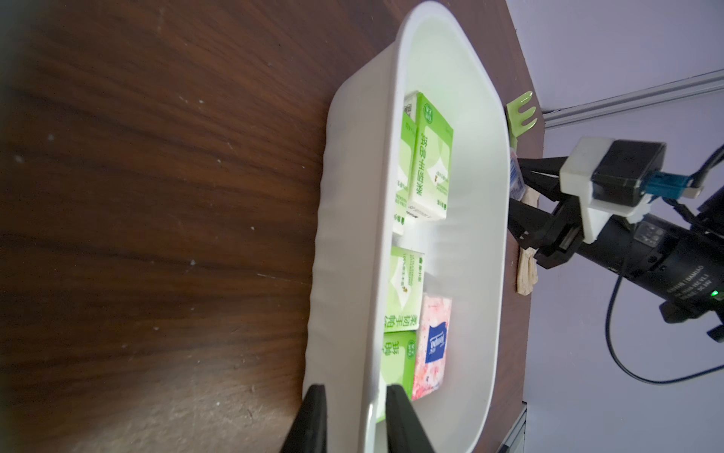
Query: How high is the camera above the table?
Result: 12.8 cm
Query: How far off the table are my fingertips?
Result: 6.5 cm
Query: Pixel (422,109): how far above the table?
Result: 3.2 cm
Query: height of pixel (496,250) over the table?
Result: 6.2 cm
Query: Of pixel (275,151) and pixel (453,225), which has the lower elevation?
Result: Pixel (275,151)
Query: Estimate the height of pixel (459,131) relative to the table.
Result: 3.6 cm
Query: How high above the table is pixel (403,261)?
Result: 3.3 cm
